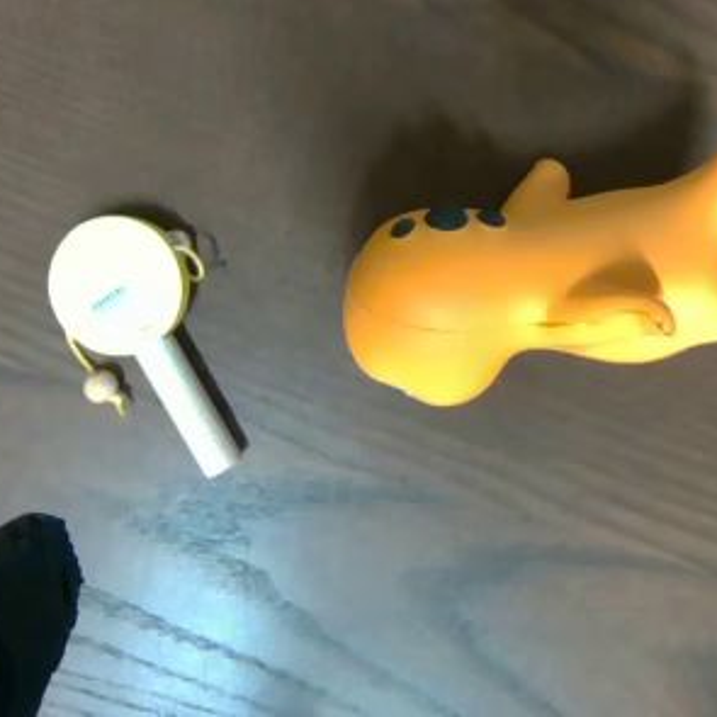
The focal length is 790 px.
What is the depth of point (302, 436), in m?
0.300
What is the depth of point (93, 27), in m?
0.300
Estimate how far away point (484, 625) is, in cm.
30.4
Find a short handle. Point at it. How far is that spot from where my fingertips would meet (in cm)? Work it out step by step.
Where the fingertips would meet: pixel (428, 559), depth ≈ 9.5 cm
Short handle: pixel (164, 360), depth ≈ 28.5 cm
Ahead = object depth - fingertip depth = 28.5 - 9.5 = 19.0 cm
Right of the fingertips ≈ -9.7 cm
Down from the fingertips ≈ -0.5 cm
Straight-line distance = sqrt(ahead^2 + right^2 + down^2) = sqrt(19.0^2 + (-9.7)^2 + (-0.5)^2) = 21.3 cm
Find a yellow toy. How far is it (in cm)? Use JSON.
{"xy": [589, 278], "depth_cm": 24.8}
